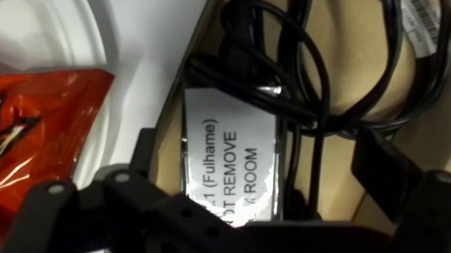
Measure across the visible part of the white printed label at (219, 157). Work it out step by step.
Real size ≈ 4.1 cm
Edges: (184, 157), (275, 157)
Size in the image = 275 − 184 = 91 px
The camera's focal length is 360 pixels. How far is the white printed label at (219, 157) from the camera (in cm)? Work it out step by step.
Depth = focal length × real size / size in the image = 360 × 4.1 / 91 = 16.2 cm
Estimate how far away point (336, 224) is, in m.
0.097
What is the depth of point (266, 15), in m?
0.191
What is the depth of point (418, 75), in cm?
20.1
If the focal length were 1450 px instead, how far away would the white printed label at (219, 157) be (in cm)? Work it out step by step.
Depth = focal length × real size / size in the image = 1450 × 4.1 / 91 = 65.3 cm
